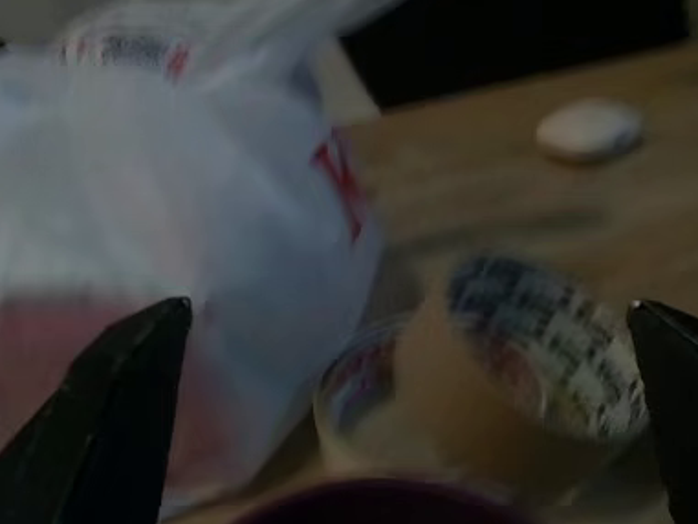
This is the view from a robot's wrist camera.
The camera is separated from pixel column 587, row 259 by 0.36 m.
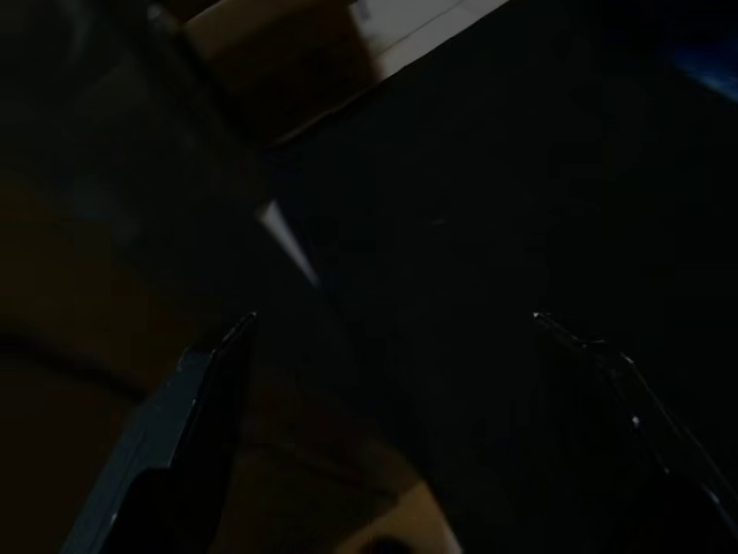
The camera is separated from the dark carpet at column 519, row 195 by 0.86 m.
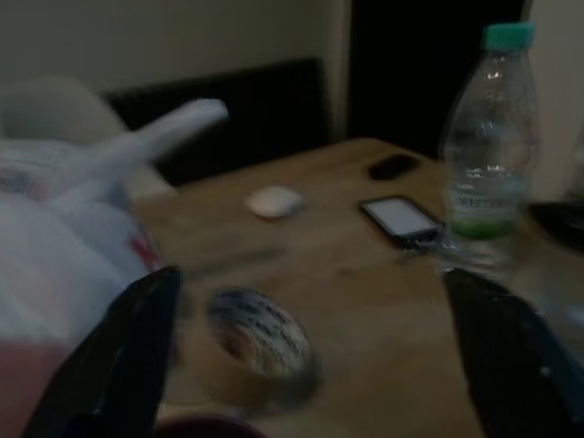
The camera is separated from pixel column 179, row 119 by 0.34 m.
